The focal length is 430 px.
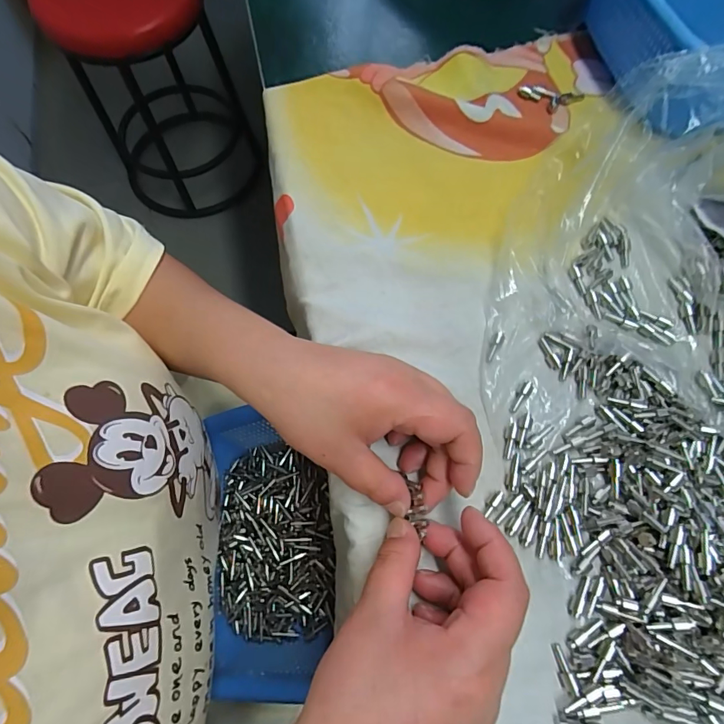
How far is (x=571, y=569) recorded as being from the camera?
241mm

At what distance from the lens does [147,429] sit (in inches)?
9.02

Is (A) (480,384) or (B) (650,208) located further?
(B) (650,208)

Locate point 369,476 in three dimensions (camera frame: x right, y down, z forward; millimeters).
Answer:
(4, 60, 224)

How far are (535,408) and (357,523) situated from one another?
13.0 cm

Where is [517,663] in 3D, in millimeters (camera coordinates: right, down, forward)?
(81, 156, 224)

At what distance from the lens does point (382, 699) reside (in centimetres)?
16.7

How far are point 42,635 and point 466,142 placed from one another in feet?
1.272

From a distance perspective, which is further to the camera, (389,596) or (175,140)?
(175,140)

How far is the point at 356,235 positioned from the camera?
1.014ft

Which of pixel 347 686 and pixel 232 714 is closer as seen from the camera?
pixel 347 686

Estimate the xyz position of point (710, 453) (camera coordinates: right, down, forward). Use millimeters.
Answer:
(208, 55, 258)

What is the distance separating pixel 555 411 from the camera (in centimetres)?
27.2

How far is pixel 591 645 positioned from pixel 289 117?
41.4 cm

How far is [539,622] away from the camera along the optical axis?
0.232m

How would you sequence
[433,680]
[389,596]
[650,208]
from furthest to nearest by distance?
[650,208] → [389,596] → [433,680]

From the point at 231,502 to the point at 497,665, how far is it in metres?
0.291

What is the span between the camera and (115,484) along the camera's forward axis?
20.7 cm

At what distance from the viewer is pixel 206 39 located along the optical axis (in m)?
1.072

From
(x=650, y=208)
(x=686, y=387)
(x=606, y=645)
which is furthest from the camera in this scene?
(x=650, y=208)

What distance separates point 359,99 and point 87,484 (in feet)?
1.112

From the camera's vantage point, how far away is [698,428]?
0.839 feet

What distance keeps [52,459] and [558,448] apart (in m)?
0.264
